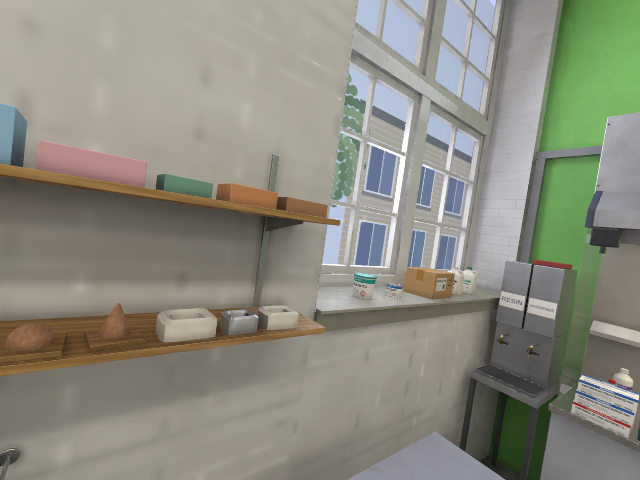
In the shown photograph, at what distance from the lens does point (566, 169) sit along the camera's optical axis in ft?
7.590

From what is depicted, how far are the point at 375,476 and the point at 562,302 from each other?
5.559 ft

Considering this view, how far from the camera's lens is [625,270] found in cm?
195.8

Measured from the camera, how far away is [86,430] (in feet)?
2.671

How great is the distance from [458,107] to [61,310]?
2.608m

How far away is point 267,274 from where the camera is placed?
1.092 metres

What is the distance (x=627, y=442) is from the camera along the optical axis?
1446 millimetres

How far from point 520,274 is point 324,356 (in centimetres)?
156.0

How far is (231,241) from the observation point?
3.270 feet

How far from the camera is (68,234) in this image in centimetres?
74.5

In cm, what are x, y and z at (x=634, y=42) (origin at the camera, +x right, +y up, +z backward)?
(217.3, 136.5, -207.3)

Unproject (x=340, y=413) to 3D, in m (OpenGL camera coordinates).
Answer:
(0.096, -0.814, -1.407)

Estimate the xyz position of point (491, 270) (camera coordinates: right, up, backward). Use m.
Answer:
(1.476, -0.262, -2.581)

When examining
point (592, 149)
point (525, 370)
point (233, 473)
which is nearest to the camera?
point (233, 473)

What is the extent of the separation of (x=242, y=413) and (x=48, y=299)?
28.21 inches

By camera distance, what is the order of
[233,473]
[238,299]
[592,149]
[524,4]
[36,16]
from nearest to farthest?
[36,16] < [238,299] < [233,473] < [592,149] < [524,4]

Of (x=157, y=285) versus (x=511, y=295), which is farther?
(x=511, y=295)

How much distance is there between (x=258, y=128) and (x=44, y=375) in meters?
0.898

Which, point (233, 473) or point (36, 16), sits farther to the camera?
point (233, 473)

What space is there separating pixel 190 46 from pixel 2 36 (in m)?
0.395

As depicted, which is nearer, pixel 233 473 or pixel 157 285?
pixel 157 285

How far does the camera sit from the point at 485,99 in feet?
8.567

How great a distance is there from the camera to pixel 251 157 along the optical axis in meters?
1.005
